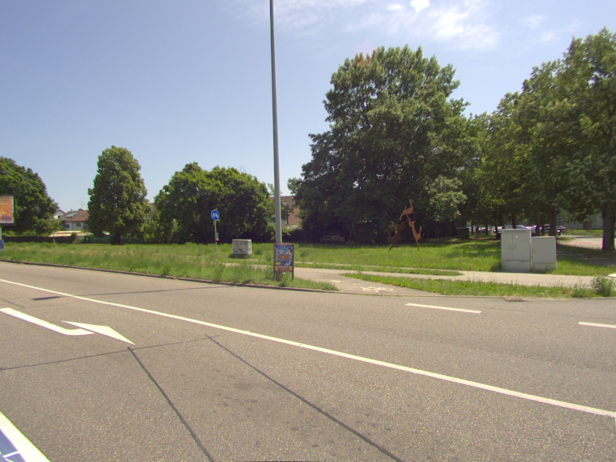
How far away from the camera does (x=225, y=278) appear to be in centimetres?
1248

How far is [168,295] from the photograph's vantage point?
31.6 feet

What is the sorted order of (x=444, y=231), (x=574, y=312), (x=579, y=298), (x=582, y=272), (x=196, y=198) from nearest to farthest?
(x=574, y=312) < (x=579, y=298) < (x=582, y=272) < (x=196, y=198) < (x=444, y=231)

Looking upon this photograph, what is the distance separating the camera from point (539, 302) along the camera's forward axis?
339 inches

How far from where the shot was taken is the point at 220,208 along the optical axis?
4654 centimetres

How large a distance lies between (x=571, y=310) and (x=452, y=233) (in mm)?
52226

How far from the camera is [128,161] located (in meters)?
57.2

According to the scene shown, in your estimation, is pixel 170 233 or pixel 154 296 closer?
pixel 154 296

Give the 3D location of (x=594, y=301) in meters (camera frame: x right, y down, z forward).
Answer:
(6.32, 1.51, 8.90)

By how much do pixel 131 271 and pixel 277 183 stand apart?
25.5 feet

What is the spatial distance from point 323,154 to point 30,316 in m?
37.7

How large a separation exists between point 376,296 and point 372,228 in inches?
1354

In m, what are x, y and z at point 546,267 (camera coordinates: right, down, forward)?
(9.12, 1.36, 15.32)

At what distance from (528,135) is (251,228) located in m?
32.8

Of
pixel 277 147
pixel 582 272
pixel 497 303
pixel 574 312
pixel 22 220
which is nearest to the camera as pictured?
pixel 574 312

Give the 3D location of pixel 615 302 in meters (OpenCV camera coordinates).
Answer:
(6.66, 1.50, 8.79)

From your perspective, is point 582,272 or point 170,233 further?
point 170,233

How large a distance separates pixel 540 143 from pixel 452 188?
13961 mm

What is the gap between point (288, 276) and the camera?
1320 cm

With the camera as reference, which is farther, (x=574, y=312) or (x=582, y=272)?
(x=582, y=272)

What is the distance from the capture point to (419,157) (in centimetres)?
4157

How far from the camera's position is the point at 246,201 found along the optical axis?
4778cm

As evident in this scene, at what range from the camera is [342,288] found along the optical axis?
10659 mm
